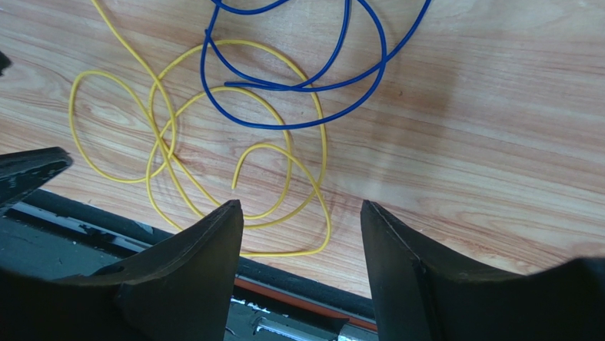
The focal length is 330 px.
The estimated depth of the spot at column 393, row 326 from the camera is 9.4 cm.
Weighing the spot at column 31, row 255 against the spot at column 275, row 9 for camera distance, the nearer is the spot at column 275, row 9.
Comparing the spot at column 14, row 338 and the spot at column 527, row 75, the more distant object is the spot at column 527, row 75.
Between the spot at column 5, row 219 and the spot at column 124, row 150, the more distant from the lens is the spot at column 5, row 219.
